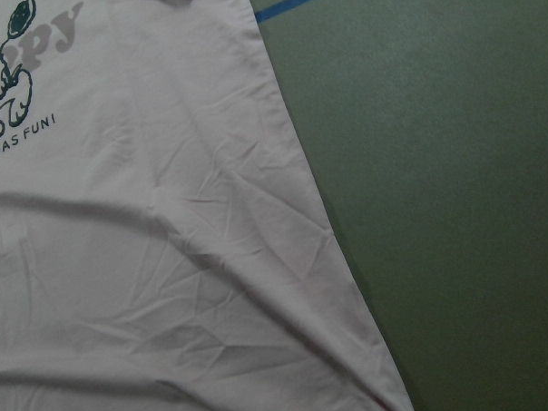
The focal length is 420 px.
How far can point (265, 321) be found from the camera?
0.840ft

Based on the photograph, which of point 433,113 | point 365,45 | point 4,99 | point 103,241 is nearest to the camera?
point 433,113

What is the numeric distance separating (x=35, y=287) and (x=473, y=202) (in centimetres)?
30.7

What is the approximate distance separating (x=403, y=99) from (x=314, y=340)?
0.521 feet

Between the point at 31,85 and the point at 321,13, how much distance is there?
0.847 ft

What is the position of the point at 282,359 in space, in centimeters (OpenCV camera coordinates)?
(0.5, 9.1, 24.8)

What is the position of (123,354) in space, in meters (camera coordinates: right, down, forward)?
(-0.100, 0.099, 0.277)

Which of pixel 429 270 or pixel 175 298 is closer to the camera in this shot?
pixel 429 270

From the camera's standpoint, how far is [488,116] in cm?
24.9

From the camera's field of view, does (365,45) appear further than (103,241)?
No

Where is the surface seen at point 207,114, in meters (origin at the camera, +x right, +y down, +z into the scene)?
(-0.049, -0.066, 0.307)

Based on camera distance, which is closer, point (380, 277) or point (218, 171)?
point (380, 277)

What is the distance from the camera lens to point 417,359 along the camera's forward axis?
0.748 feet

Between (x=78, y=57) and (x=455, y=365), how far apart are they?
36.7 cm

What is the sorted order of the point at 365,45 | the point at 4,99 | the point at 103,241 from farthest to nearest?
the point at 4,99, the point at 103,241, the point at 365,45

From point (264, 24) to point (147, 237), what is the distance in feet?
0.585

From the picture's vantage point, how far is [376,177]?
0.852ft

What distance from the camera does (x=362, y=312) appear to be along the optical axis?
240mm

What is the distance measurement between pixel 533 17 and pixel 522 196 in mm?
113

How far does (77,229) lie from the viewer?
31.6cm

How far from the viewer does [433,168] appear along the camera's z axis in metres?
0.251

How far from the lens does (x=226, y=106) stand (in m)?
0.304

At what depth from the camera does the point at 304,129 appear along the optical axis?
282 mm
